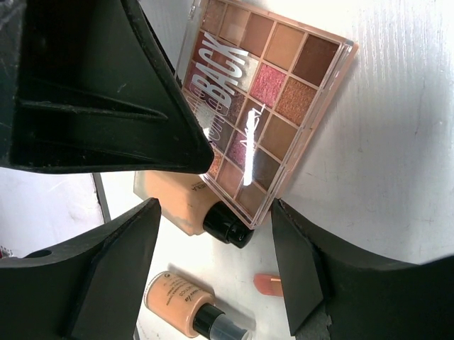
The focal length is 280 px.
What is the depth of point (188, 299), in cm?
22.2
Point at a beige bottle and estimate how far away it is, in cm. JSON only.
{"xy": [180, 302], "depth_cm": 22.2}
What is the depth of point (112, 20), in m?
0.081
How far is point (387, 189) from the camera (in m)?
0.137
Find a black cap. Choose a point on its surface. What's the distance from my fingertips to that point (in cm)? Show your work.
Where the fingertips would meet: at (215, 205), depth ≈ 14.9 cm
Black cap: at (223, 224), depth ≈ 17.8 cm
Forward = object depth - fingertip depth = 17.8 - 14.9 = 2.9 cm
Right of the fingertips ≈ 0.4 cm
Down from the fingertips ≈ 1.6 cm
Distance = √(forward² + right² + down²) = √(2.9² + 0.4² + 1.6²) = 3.3 cm
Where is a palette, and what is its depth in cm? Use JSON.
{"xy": [265, 72], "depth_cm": 14.3}
